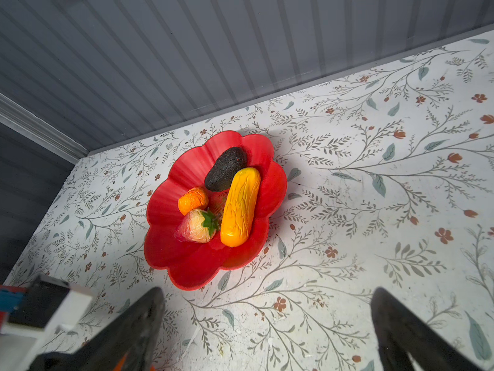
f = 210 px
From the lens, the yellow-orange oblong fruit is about 12.2in away.
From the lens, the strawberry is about 12.2in away.
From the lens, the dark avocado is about 13.9in away.
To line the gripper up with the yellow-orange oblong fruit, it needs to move 1.5in to the left.
